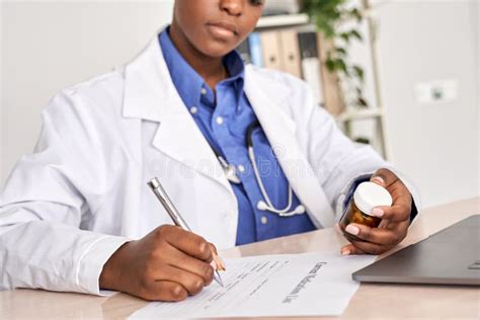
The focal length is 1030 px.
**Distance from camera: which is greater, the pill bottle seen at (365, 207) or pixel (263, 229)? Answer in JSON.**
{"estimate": "pixel (263, 229)"}

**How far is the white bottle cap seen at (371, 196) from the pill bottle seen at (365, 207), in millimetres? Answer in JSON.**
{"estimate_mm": 13}

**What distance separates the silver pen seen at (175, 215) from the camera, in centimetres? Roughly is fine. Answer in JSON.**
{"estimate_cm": 109}

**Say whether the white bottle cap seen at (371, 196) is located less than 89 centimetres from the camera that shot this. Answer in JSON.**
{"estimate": false}

